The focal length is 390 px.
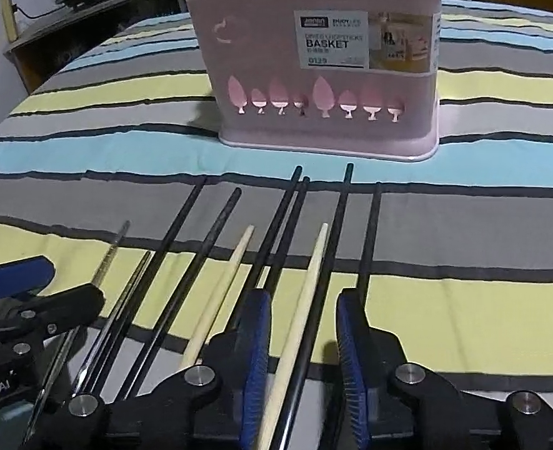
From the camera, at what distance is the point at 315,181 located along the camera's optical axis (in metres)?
0.215

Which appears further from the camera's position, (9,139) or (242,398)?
(9,139)

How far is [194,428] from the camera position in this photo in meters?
0.069

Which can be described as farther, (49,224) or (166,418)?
(49,224)

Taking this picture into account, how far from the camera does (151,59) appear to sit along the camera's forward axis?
0.398m

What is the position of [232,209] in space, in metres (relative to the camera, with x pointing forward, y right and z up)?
(0.210, -0.024, 0.008)

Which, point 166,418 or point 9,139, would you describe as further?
point 9,139

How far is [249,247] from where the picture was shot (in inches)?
7.53

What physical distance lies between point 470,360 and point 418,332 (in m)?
0.025

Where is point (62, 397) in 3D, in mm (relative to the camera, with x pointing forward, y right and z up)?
(149, -102, -82)

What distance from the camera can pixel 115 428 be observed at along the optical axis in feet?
0.227

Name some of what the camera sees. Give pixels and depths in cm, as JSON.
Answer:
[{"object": "black chopstick", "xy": [333, 223], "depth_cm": 19.2}, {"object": "pink basket", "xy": [321, 54], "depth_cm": 18.9}, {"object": "wooden chopstick", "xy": [305, 304], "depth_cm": 16.4}]

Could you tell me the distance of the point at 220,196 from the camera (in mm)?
220

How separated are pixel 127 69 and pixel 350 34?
1.036ft

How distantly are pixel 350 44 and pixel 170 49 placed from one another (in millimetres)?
304

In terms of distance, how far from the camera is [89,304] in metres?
0.172

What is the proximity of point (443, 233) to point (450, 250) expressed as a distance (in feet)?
0.035

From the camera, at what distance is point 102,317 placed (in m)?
0.178
